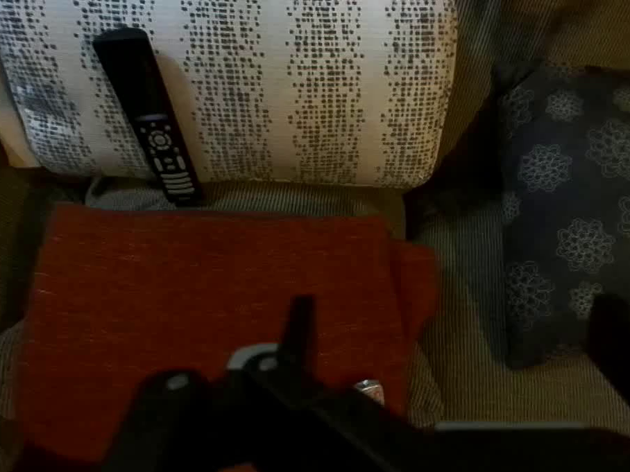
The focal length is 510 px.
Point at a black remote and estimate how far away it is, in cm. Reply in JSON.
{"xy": [123, 49], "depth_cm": 55.9}
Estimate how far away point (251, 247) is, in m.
0.645
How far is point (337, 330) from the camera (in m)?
0.622
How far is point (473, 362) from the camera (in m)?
0.749
